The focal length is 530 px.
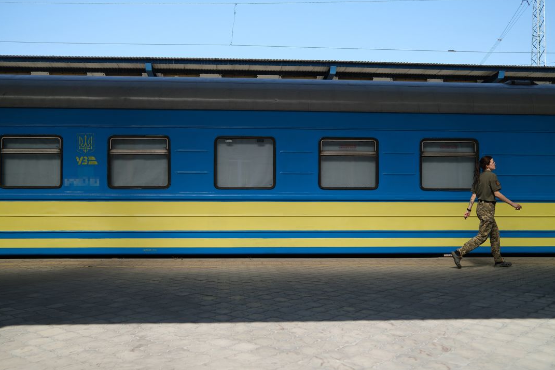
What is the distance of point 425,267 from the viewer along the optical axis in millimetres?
8303

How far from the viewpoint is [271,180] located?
8.05 m

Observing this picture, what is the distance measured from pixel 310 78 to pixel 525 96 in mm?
4472

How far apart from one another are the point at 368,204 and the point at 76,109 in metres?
4.57

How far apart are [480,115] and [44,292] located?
667 centimetres

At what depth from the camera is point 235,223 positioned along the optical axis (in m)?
7.94

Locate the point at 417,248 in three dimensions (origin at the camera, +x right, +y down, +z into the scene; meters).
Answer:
(2.16, 0.97, 8.19)

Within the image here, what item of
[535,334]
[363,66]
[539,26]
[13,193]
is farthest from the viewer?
[539,26]

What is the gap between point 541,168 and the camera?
27.6ft

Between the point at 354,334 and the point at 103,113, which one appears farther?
the point at 103,113

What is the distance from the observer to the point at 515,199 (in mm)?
8336

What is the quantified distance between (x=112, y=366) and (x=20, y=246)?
4.68 meters

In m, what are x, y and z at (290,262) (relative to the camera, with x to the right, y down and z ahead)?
(0.22, 1.30, 8.88)

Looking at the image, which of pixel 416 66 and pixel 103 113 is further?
pixel 416 66

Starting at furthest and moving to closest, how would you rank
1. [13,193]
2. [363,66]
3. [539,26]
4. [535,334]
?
[539,26]
[363,66]
[13,193]
[535,334]

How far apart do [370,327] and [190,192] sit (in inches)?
154

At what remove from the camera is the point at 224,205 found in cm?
794

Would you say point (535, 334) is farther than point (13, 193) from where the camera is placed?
No

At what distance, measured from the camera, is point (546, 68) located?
1101 centimetres

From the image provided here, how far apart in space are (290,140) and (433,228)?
2587 mm

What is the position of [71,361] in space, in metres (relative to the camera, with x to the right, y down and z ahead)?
(-1.54, 1.31, 3.97)

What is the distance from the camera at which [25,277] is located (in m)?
7.33

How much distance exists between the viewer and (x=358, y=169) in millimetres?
8158
